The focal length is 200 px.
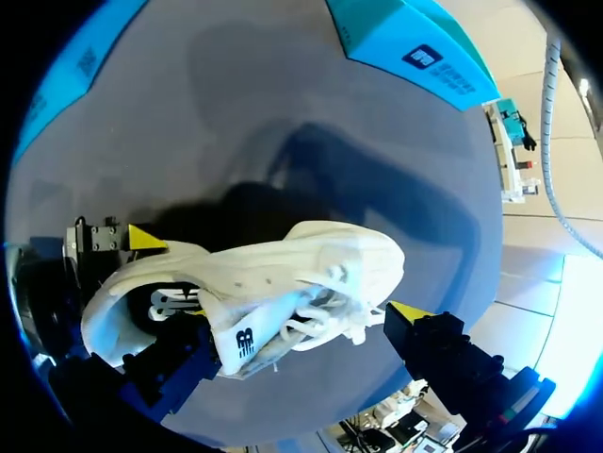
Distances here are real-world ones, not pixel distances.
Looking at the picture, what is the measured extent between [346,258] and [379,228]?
0.402 feet

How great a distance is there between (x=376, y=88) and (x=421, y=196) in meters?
0.18

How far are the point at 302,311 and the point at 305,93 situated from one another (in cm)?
22.9

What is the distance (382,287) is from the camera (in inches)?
7.12

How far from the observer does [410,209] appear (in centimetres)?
26.6

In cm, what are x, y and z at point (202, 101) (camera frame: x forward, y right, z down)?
(15.3, -12.0, -14.0)

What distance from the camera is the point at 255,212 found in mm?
188

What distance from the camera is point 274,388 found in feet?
0.68

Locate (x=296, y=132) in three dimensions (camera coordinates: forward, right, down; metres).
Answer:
(0.196, -0.020, -0.108)

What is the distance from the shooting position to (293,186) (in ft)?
0.66

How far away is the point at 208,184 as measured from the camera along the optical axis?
6.62 inches

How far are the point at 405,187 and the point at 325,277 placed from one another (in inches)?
8.11

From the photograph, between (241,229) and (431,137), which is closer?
(241,229)

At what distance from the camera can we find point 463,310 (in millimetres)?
382

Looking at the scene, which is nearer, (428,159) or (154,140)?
(154,140)

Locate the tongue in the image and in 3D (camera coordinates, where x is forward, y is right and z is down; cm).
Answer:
(240, 343), at (8.9, -3.9, 5.9)

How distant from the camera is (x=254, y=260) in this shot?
0.12m

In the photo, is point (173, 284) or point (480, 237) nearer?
point (173, 284)
